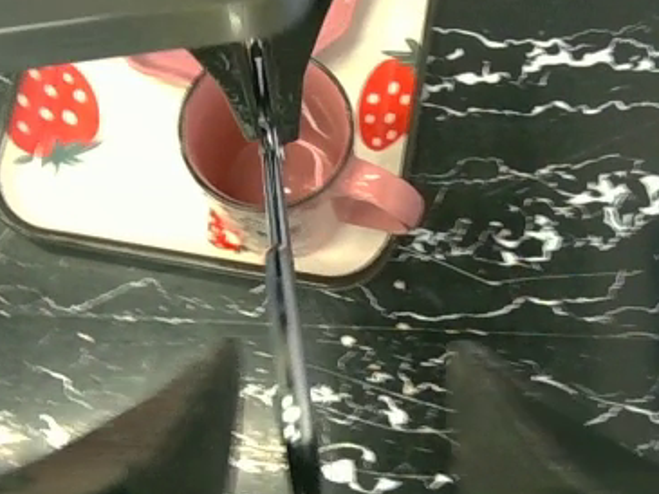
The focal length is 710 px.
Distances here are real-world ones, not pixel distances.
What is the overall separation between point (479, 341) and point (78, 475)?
1.272ft

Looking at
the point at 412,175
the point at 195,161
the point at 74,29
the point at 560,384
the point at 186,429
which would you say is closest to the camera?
the point at 74,29

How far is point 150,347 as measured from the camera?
0.45 m

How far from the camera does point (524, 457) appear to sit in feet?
0.28

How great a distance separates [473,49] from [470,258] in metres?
0.15

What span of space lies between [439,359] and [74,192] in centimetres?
26.0

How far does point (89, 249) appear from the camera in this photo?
461 millimetres

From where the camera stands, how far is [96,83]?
48.3cm

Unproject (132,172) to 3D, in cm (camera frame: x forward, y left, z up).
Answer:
(46.9, 12.9, 4.9)

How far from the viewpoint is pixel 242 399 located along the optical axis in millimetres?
441

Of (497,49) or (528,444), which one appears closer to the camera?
(528,444)

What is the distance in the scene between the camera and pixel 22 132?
0.47 m

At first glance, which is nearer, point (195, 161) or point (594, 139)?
point (195, 161)

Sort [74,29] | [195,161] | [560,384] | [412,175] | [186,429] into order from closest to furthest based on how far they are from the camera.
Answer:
[74,29], [186,429], [195,161], [560,384], [412,175]

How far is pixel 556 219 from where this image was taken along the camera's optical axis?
0.46 m

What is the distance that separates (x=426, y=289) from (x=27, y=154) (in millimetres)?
276

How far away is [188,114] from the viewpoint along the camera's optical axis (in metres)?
0.35

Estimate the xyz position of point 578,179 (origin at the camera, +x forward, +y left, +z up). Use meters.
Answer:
(0.469, -0.167, 0.045)

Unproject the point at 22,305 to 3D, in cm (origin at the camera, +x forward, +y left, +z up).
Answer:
(45.6, 19.6, -3.8)

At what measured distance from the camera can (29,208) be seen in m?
0.46

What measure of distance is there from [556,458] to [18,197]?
44.5cm

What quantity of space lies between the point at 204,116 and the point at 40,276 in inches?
7.02

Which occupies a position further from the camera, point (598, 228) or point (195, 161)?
point (598, 228)
